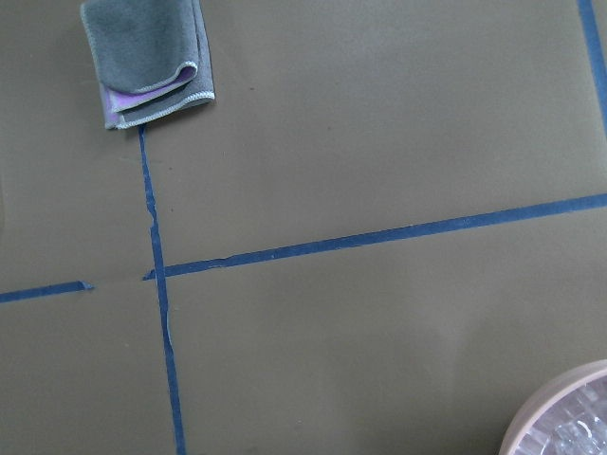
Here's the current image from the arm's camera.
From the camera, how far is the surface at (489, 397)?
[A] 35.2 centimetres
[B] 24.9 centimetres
A
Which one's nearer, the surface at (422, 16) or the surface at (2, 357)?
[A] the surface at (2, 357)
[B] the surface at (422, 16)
B
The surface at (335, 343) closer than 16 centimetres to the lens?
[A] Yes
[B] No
B
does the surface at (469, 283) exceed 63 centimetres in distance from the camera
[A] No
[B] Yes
A
